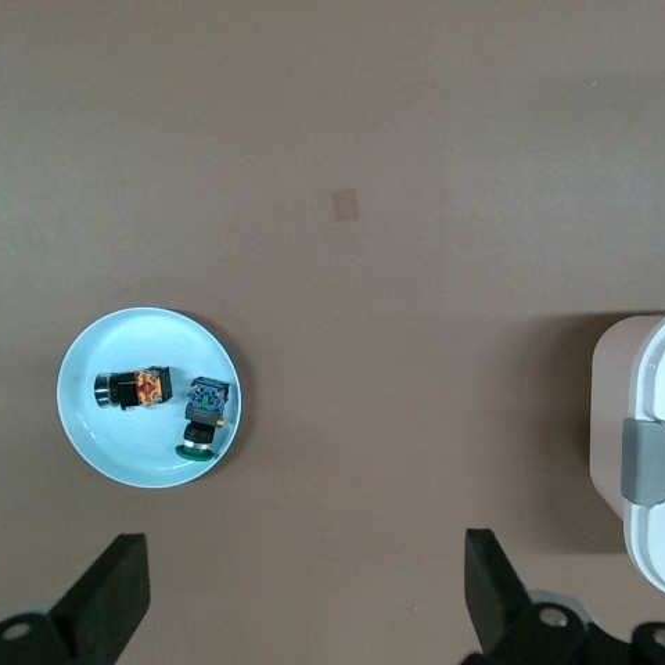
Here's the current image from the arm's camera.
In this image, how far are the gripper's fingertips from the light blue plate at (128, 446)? My estimate: 448 millimetres.
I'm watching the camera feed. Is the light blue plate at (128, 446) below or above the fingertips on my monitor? The light blue plate at (128, 446) appears above the fingertips in the photo.
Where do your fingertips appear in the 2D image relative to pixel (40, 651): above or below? The fingertips appear above pixel (40, 651) in the 2D image.
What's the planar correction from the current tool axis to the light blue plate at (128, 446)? Move the gripper 214 millimetres to the left and 84 millimetres down.
